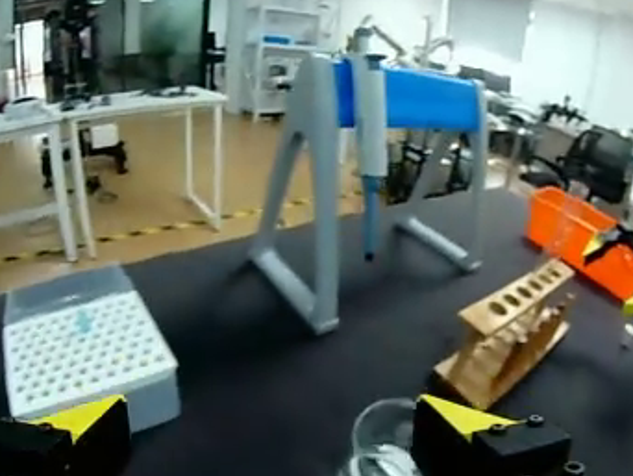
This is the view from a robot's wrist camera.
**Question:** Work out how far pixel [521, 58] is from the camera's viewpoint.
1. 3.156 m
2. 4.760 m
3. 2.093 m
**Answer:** 2. 4.760 m

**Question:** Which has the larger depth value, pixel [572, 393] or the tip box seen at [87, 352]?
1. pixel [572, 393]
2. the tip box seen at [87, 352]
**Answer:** 1. pixel [572, 393]

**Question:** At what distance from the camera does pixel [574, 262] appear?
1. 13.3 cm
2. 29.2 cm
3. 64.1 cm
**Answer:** 3. 64.1 cm

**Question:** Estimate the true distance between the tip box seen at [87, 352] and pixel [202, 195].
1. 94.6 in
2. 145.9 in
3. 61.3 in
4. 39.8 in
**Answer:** 1. 94.6 in

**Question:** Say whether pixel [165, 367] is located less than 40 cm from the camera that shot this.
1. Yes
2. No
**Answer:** 1. Yes

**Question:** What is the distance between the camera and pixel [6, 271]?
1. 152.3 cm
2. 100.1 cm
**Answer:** 1. 152.3 cm

